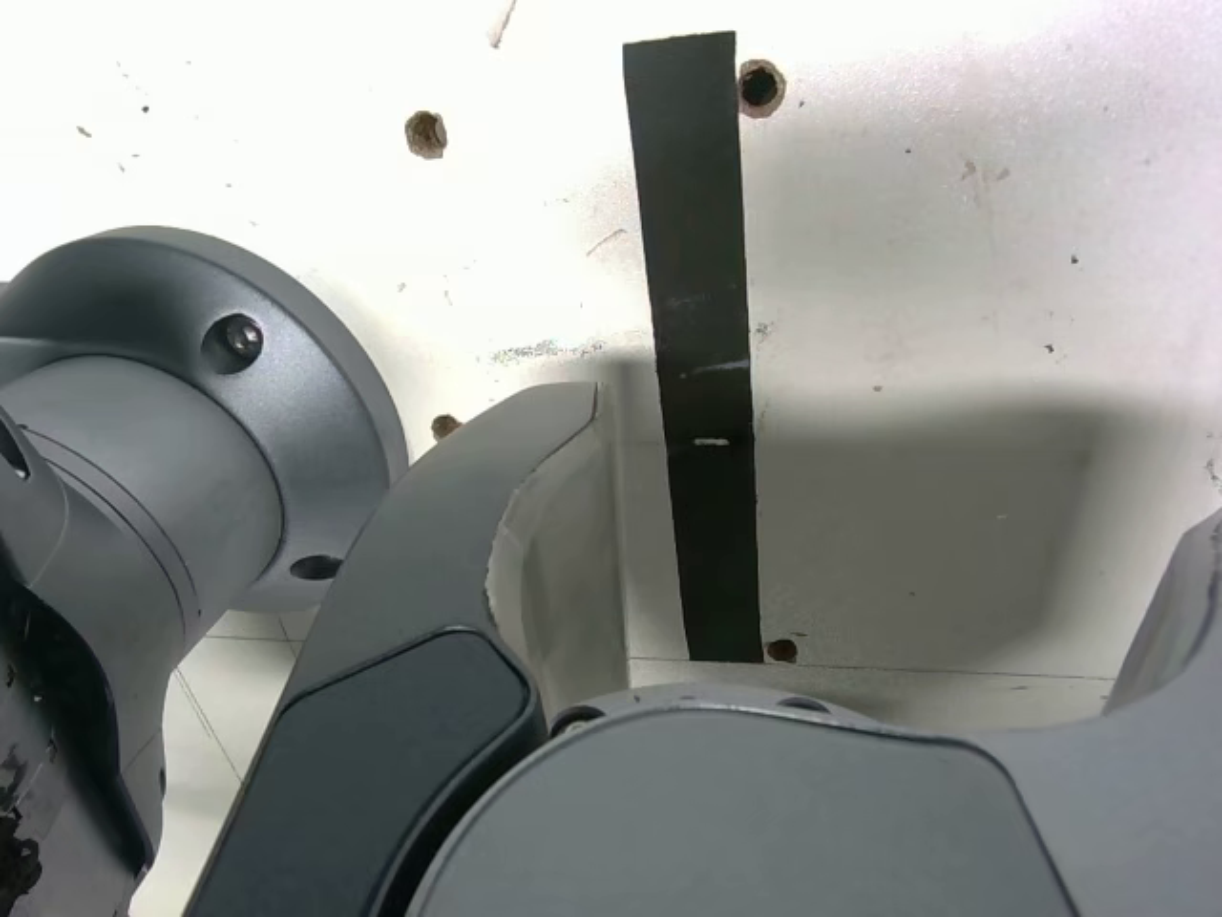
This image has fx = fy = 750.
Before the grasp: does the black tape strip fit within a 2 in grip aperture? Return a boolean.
True
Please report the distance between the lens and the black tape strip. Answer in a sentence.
The camera is 5.3 in from the black tape strip.
